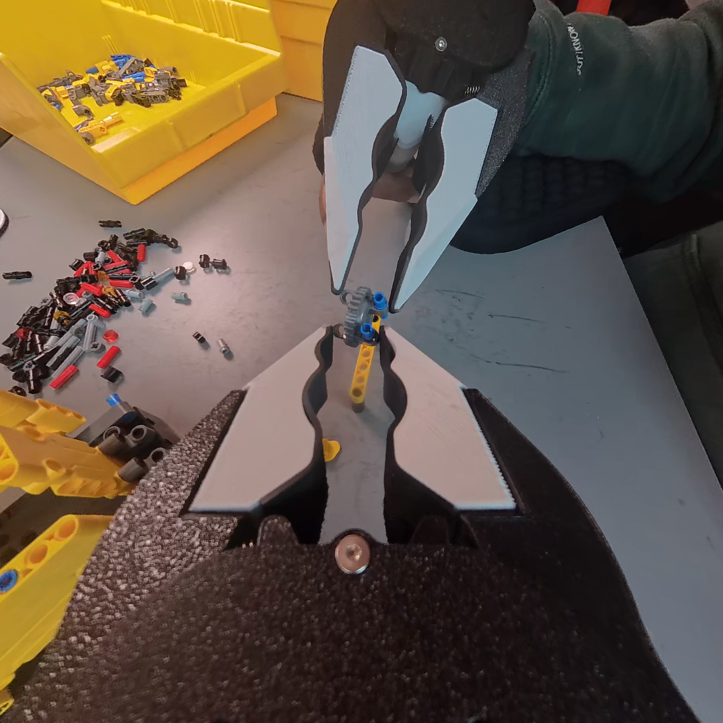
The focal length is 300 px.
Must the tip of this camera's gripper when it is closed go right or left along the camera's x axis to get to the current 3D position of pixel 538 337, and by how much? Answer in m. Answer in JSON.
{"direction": "right", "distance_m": 0.117}

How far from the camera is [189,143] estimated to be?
25.9cm

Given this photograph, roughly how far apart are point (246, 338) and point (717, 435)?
27.9 cm

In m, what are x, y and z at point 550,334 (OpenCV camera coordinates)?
(0.126, -0.018, 0.202)

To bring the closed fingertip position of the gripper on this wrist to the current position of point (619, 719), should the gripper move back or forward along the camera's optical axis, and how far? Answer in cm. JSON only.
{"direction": "back", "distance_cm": 11.6}

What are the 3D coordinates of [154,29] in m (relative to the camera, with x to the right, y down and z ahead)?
(-0.234, -0.376, 0.344)

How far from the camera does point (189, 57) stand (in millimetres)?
344

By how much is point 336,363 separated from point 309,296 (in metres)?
0.06

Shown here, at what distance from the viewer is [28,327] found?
0.667 feet

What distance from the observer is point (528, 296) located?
21.7 centimetres

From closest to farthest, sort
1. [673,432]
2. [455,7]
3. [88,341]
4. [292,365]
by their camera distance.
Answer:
[292,365] → [455,7] → [673,432] → [88,341]

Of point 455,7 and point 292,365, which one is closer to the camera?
point 292,365

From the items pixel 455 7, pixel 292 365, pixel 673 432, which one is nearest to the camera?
pixel 292 365

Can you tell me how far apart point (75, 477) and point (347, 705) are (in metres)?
0.12

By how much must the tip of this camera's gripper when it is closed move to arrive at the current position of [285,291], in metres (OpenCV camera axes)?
(-0.056, -0.037, 0.070)

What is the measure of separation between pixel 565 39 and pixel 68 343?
37.9cm

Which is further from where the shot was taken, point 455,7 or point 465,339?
point 465,339

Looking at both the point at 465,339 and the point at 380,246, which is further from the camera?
the point at 380,246

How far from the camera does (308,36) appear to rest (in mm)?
296

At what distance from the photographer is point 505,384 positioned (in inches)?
7.33

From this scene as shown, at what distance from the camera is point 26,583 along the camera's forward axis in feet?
0.27

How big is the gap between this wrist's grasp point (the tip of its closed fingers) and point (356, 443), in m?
0.06

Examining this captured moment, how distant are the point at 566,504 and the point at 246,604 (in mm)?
64

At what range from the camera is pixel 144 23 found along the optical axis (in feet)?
1.14

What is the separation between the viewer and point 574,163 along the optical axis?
255 millimetres

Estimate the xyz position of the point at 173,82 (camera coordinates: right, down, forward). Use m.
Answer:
(-0.218, -0.323, 0.351)
